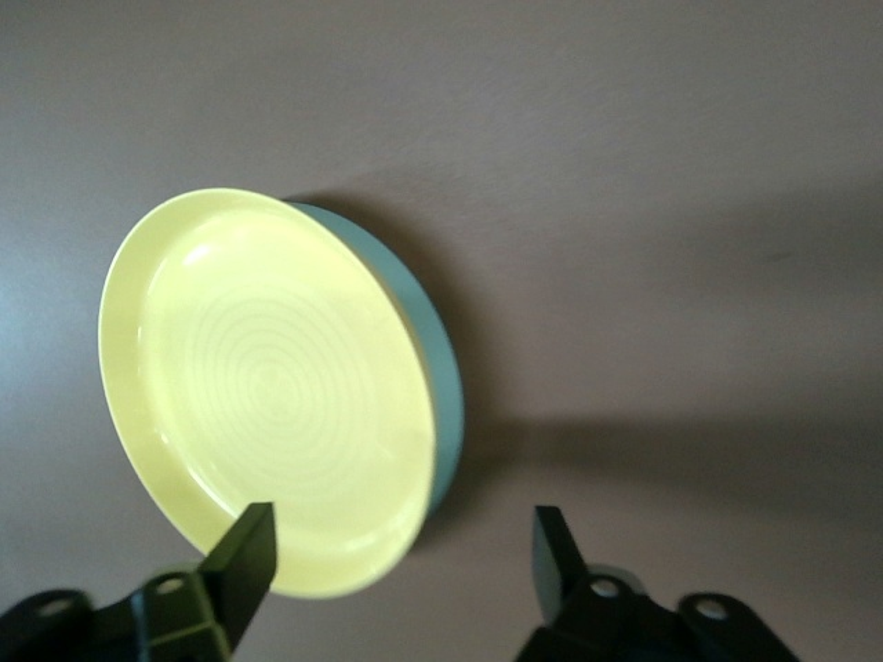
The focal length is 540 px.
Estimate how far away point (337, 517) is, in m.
0.257
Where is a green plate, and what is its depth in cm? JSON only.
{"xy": [442, 362], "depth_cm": 22.4}
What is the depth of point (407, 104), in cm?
21.6
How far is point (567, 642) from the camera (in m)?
0.088
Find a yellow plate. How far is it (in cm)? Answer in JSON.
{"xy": [264, 388], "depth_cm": 26.1}
